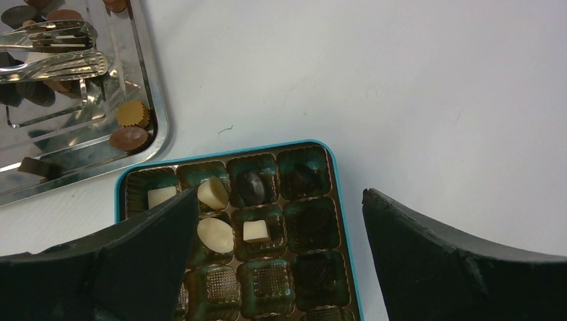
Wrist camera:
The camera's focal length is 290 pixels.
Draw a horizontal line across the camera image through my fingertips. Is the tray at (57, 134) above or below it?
Above
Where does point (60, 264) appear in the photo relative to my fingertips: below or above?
Below
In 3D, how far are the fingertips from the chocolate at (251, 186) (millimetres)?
Approximately 113mm
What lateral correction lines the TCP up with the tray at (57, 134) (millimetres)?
241mm left
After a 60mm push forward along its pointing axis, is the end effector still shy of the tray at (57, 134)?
Yes
